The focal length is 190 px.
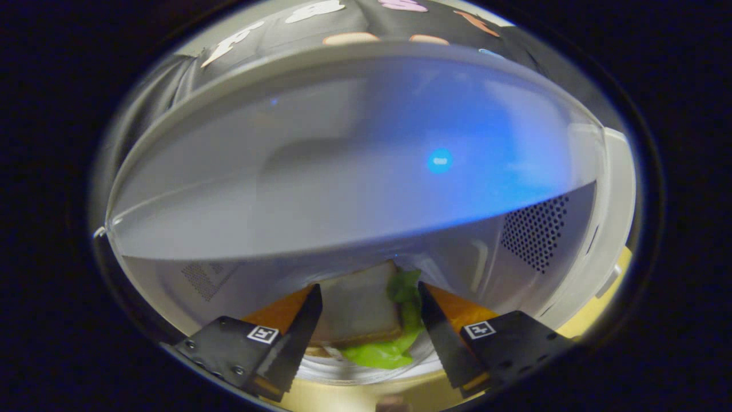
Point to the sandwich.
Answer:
[360,312]

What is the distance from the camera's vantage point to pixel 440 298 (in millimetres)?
119

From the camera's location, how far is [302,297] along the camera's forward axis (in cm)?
12.9

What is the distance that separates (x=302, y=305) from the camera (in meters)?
0.116

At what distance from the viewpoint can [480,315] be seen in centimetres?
8.3
